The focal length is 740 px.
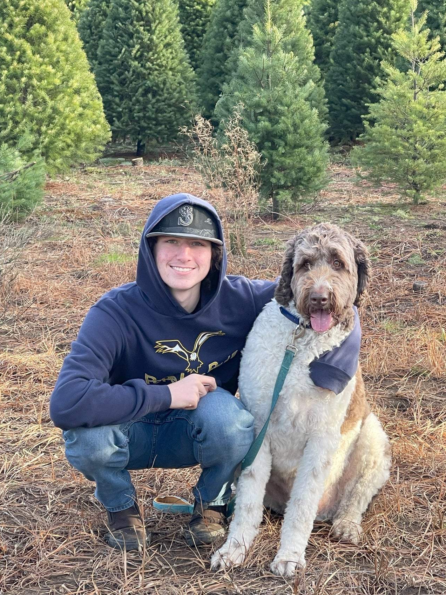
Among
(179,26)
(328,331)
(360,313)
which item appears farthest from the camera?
(179,26)

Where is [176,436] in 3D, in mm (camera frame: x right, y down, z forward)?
(-192, 573, 3077)

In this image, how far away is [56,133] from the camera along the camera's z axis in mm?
10979

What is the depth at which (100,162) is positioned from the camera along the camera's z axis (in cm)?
1387

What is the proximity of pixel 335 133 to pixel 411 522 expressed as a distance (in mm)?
11215

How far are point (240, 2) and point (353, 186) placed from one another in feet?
16.4

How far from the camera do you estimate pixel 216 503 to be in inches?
126

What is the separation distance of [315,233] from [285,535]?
117cm

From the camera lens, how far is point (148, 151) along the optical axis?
48.9 ft

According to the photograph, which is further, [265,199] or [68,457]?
[265,199]

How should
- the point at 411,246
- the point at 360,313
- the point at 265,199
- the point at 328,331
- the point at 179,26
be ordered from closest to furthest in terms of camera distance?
1. the point at 328,331
2. the point at 360,313
3. the point at 411,246
4. the point at 265,199
5. the point at 179,26

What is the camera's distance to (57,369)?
16.1 feet

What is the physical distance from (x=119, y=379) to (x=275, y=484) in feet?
2.62

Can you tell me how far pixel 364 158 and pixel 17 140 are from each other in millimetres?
4910

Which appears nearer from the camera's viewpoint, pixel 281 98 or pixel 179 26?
pixel 281 98

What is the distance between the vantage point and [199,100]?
46.5 feet

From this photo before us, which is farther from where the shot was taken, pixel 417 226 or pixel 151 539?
pixel 417 226

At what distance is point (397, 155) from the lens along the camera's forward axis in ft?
29.4

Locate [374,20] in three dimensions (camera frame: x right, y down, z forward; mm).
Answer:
(2700, -4945, 12793)

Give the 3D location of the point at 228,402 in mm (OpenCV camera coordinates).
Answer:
(22, 414, 2933)

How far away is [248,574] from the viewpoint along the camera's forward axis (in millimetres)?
2856

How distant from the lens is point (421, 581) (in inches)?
110

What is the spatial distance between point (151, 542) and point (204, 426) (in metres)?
0.61
